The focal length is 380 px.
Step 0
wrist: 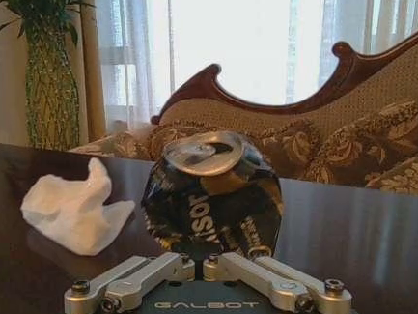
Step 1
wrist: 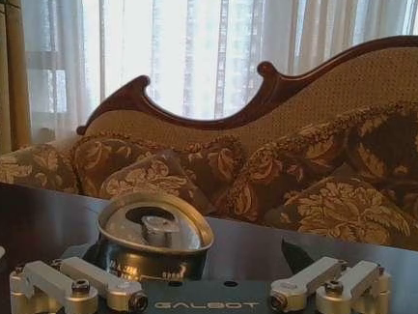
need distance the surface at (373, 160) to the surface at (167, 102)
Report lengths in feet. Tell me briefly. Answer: Roughly 4.4 ft.
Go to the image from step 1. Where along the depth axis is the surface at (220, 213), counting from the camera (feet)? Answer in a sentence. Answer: The depth is 4.5 ft.
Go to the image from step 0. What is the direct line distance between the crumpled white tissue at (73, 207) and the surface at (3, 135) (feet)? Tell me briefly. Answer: Just about 8.8 ft.
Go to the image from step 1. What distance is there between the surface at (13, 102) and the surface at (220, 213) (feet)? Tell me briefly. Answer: Looks like 5.9 ft.
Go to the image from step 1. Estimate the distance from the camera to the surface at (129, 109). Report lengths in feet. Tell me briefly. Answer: About 5.6 ft from the camera.
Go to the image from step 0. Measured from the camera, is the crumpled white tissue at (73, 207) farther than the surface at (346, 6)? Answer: No.
